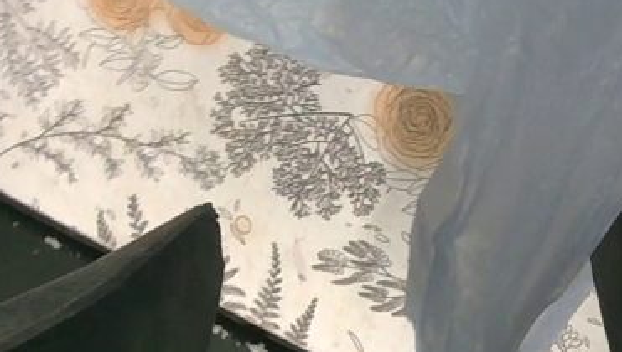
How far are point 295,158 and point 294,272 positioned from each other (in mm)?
47

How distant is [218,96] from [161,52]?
33 millimetres

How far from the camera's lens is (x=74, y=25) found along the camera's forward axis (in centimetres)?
33.5

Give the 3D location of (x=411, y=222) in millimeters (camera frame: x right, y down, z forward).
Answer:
(39, 17, 277)

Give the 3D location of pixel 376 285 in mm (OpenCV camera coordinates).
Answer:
(26, 43, 287)

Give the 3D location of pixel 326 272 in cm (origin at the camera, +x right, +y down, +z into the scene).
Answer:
(0.7, 3.8, 29.6)

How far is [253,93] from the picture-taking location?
300 millimetres

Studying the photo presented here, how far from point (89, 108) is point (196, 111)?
5.6 cm

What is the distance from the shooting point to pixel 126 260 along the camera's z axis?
11.5 centimetres

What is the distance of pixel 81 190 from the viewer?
34.5cm

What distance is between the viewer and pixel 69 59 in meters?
0.339

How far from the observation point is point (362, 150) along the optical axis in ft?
0.925

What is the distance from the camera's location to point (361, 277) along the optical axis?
28.9 centimetres

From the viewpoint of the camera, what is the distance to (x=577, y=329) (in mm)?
254

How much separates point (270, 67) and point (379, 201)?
7.0 centimetres

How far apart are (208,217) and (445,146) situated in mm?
141

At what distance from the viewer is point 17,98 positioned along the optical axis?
1.165 ft
